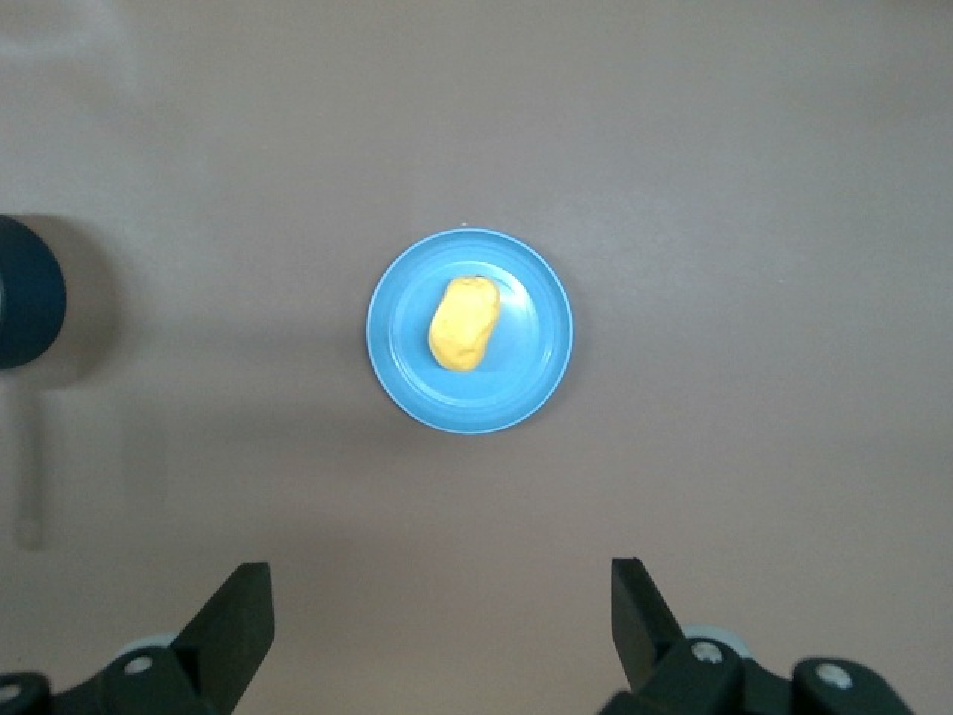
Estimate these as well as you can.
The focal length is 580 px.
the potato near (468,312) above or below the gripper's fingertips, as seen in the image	Above.
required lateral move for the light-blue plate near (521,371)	Right.
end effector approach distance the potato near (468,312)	14.5 in.
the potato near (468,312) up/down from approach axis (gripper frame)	Up 2.4 in.
